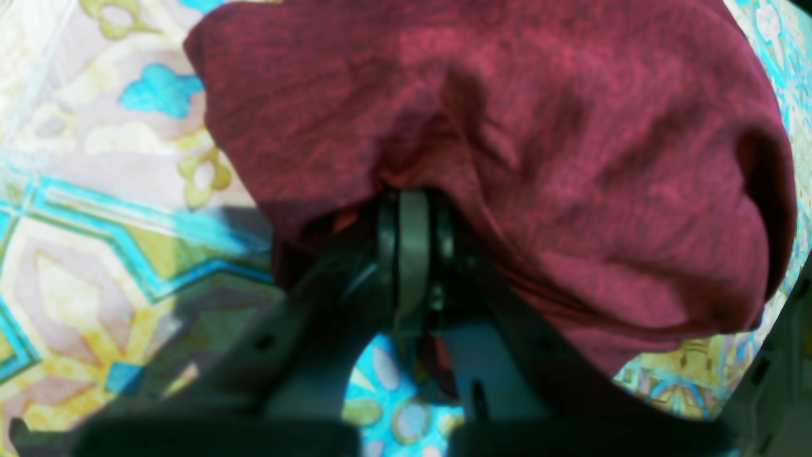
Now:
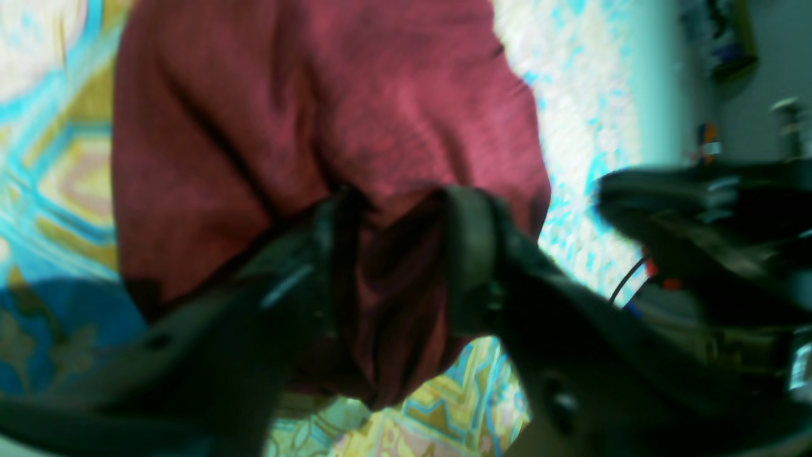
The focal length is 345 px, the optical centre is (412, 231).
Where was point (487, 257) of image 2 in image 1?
moved
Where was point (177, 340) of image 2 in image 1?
on the gripper
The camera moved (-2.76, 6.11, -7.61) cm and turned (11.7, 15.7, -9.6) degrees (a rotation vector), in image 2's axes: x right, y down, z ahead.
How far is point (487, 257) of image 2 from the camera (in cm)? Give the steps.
Match in image 1: it moved, so can't triangulate
Depth ~ 8.9 cm
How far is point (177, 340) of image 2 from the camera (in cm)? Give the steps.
Match in image 1: it moves with the camera, so can't triangulate
Depth ~ 5.8 cm
